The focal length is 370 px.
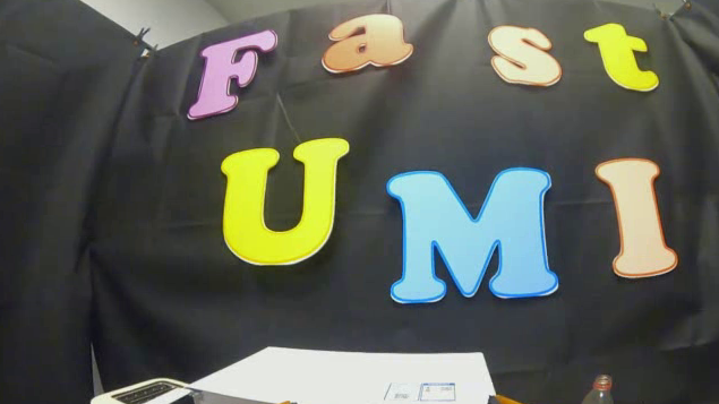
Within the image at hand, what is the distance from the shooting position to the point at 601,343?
1.820 feet

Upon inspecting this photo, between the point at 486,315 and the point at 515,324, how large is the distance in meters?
0.064

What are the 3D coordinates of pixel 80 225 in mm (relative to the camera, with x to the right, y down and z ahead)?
(-835, 39, 852)

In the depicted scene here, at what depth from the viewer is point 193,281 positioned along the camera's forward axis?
0.789 metres

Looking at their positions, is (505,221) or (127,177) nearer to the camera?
(505,221)

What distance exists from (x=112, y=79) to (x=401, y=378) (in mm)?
1308

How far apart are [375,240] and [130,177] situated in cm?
76.3

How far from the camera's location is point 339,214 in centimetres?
75.8

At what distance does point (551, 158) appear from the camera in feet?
2.273

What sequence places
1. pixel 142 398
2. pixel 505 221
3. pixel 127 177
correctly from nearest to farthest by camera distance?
pixel 142 398 → pixel 505 221 → pixel 127 177

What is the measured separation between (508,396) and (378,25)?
3.529 ft

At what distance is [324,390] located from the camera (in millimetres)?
407

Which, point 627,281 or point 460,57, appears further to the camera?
point 460,57

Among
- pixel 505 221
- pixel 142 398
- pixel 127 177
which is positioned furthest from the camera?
pixel 127 177

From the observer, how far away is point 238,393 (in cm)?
38.2

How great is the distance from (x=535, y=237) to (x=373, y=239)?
1.076ft

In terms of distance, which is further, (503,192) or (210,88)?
(210,88)

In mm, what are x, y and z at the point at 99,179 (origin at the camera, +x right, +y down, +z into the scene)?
(-801, -114, 912)

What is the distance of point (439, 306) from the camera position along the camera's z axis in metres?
0.659

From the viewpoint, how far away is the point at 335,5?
978 mm

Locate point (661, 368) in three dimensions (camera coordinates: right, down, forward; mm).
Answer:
(640, 372, 488)

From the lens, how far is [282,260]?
0.748 m

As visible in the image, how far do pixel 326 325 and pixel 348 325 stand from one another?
0.151 ft
